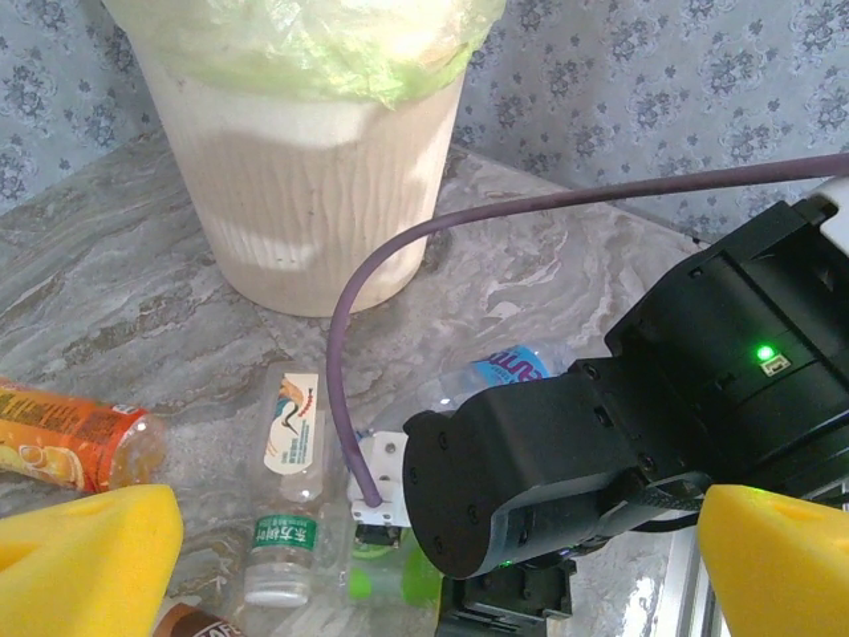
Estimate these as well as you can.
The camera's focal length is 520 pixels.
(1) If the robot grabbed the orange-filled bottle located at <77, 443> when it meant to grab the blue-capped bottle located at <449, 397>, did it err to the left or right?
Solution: Left
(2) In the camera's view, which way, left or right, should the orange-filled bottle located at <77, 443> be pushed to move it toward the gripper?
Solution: Right
